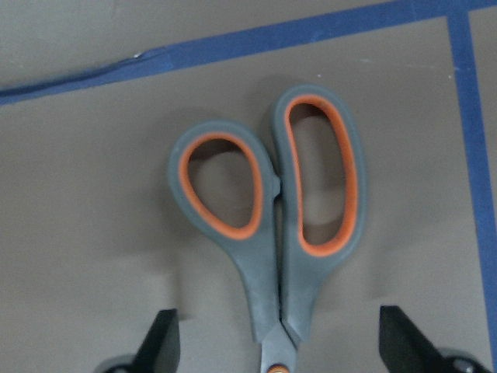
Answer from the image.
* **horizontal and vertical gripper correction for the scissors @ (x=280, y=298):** Right: 0.0 inches, up: 0.5 inches.
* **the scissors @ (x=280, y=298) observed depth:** 5.9 inches.
